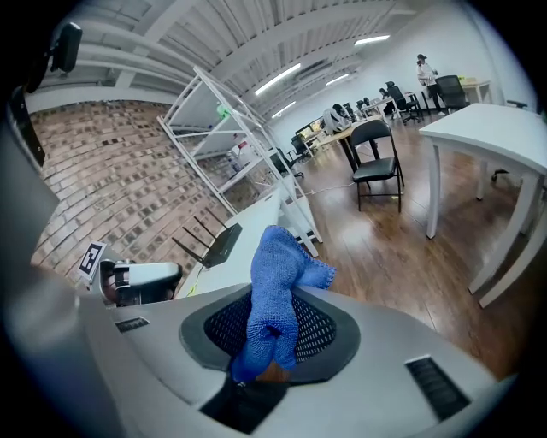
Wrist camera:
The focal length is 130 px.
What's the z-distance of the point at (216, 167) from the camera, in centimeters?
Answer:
~145.4 centimeters
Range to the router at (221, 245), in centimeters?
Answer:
~59.2 centimeters
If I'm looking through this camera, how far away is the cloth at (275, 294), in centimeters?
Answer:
~8.5 centimeters
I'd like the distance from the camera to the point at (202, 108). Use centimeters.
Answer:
~103.1 centimeters
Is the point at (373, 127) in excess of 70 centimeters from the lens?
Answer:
Yes
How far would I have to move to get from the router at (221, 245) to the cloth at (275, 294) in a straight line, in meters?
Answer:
~0.572 meters
